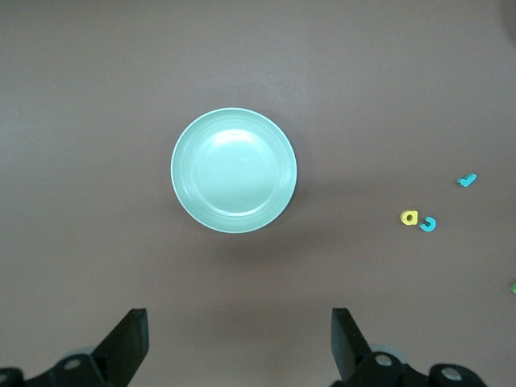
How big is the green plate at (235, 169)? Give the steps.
True size ≈ 19.9 cm
Edges: (170, 170), (297, 170)
Size in the image = 297 - 170 = 127 px
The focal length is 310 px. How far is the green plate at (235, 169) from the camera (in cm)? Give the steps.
Distance = focal length × true size / size in the image = 310 × 19.9 / 127 = 48.6 cm
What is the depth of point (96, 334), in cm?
57.9
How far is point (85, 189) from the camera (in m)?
0.526
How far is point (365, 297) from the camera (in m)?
0.551
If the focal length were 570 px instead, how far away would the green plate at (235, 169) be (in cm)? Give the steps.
Distance = focal length × true size / size in the image = 570 × 19.9 / 127 = 89.3 cm
